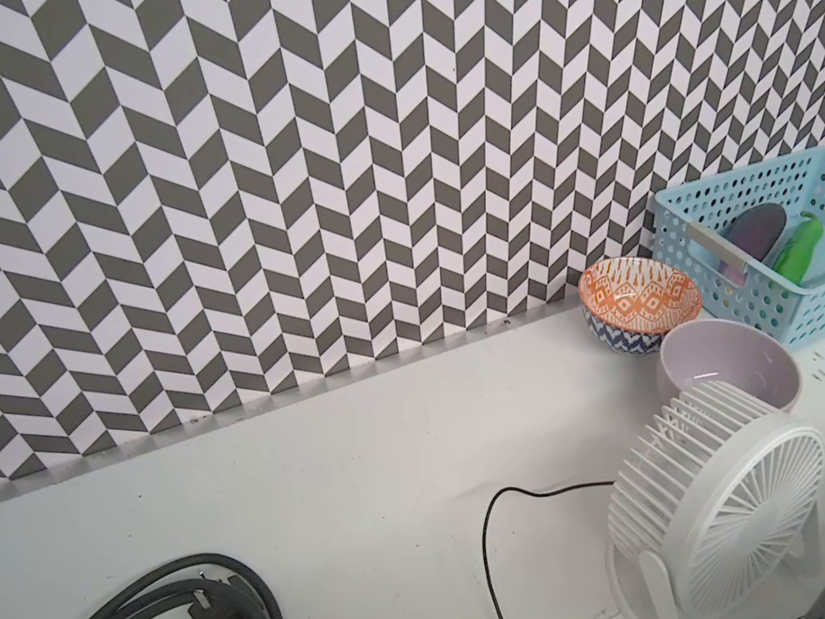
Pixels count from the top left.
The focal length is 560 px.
Question: In this wrist photo, which way must the white desk fan at column 722, row 521 be shifted sideways to sit at the horizontal centre?
Answer: left

Question: With the gripper fingers opening to 7.6 cm, is the white desk fan at column 722, row 521 narrow enough to fit between them? Answer yes or no.
Answer: no

